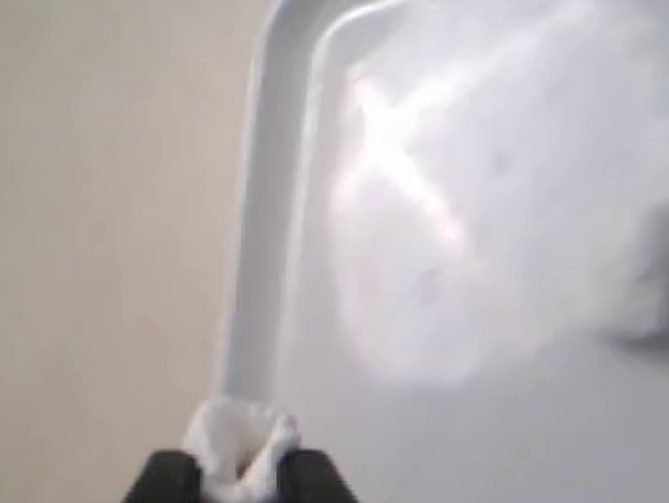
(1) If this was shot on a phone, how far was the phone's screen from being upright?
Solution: 50 degrees.
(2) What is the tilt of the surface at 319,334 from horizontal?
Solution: 0 degrees.
